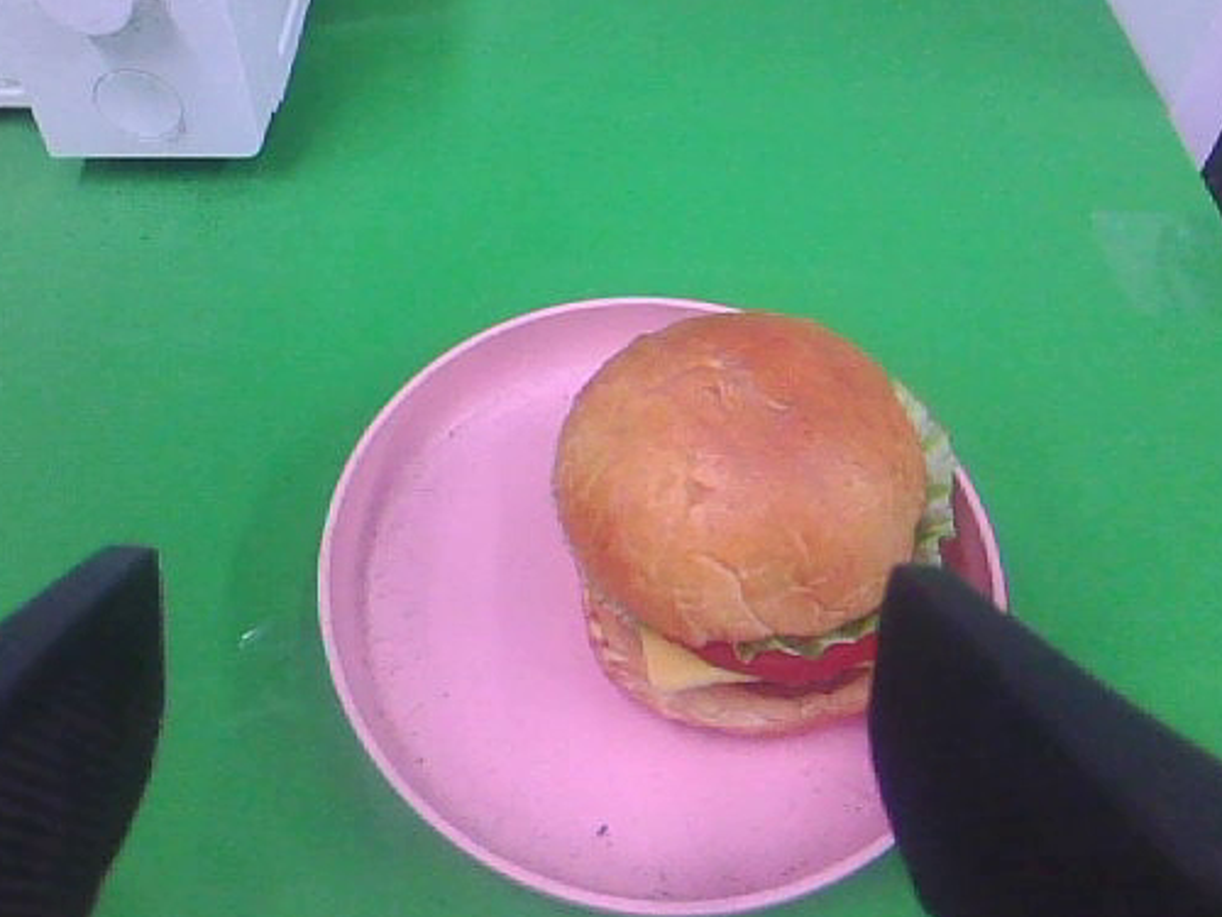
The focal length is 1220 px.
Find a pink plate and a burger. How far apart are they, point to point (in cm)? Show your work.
Pink plate: pixel (460, 661), depth ≈ 37.9 cm
Burger: pixel (744, 512), depth ≈ 30.7 cm
Offset across the image ≈ 9.5 cm
Depth offset = 37.9 - 30.7 = 7.2 cm
Distance = √(offset across the image² + depth offset²) = √(9.5² + 7.2²) = 11.9 cm
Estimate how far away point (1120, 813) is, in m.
0.086
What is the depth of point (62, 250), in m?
0.518
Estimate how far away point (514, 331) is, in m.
0.434
